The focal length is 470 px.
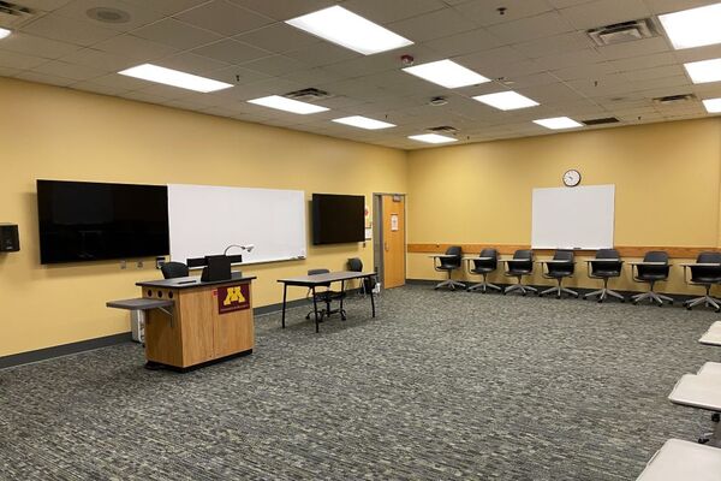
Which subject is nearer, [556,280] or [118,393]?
[118,393]

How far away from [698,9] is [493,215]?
6.61 metres

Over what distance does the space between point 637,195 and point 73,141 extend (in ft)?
29.8

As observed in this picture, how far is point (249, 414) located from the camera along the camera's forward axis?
3.77m

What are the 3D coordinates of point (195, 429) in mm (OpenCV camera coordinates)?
(-1219, 1397, 3502)

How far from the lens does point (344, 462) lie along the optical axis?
298cm

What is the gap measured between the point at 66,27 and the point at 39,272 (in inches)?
114

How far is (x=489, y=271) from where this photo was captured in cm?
982

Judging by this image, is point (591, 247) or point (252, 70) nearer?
point (252, 70)

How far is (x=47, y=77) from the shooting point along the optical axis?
528 cm

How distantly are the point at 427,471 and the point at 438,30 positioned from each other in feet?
11.6

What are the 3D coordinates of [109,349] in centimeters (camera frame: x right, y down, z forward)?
(-312, 136, 592)

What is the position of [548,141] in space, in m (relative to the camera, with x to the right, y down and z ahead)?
(3.82, -2.01, 9.63)

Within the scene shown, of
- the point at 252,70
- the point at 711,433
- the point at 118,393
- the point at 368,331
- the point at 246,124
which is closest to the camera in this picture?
the point at 711,433

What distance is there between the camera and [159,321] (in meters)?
5.01

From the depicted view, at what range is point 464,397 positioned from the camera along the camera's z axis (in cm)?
404

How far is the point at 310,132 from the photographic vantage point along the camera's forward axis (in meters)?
8.91

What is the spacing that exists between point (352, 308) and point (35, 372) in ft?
15.4

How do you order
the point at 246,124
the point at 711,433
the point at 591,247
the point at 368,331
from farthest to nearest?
the point at 591,247
the point at 246,124
the point at 368,331
the point at 711,433

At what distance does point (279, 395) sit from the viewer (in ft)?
13.7

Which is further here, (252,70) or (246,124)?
(246,124)

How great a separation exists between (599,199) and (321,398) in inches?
288

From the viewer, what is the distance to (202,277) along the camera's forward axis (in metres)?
5.14
